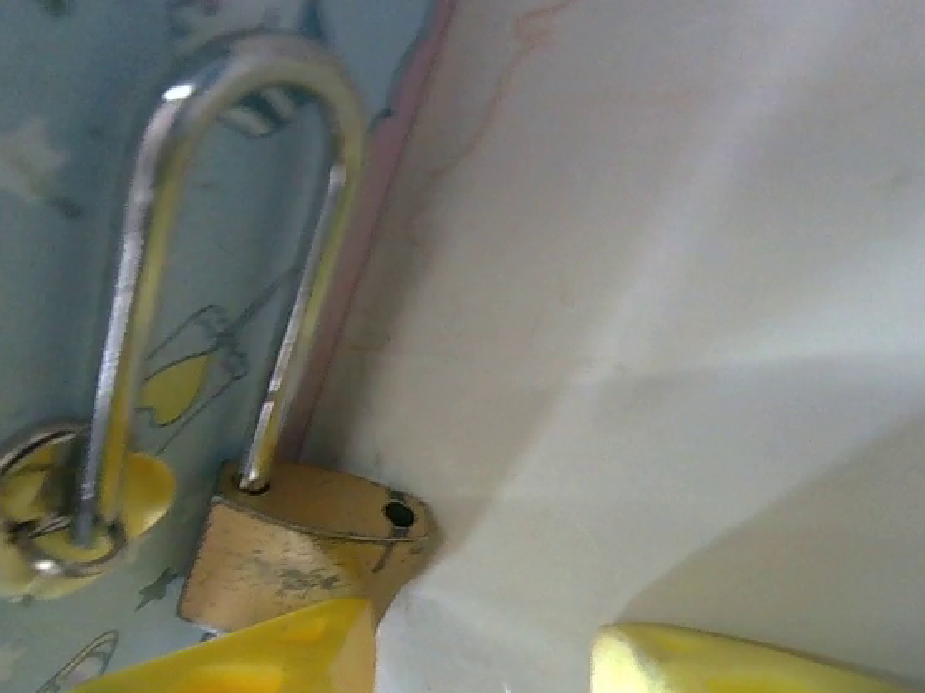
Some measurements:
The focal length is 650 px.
the box at (29, 199) horizontal side vs hand: Left
gap fingertips the shackle at (227, 251): 6.3 centimeters
up-down alignment to the box at (29, 199), tool frame: Up: 6.4 centimeters
